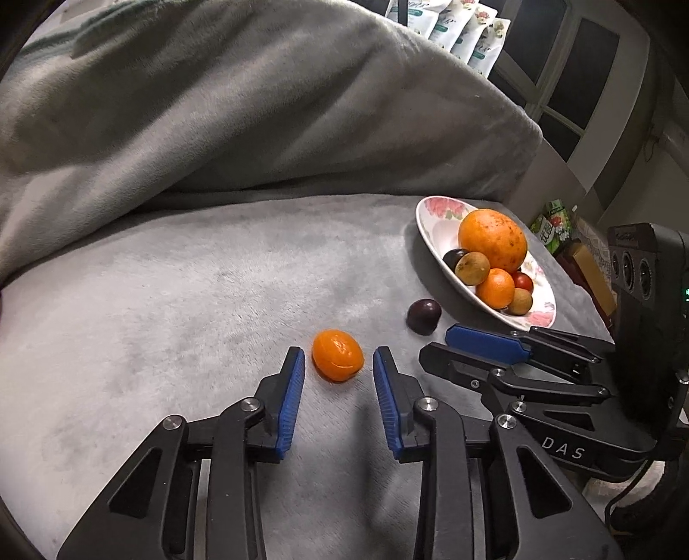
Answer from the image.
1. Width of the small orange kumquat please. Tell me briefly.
About 29 millimeters across.
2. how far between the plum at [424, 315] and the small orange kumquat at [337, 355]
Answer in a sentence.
The distance is about 69 millimeters.
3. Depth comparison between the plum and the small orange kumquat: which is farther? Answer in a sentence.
The plum is further.
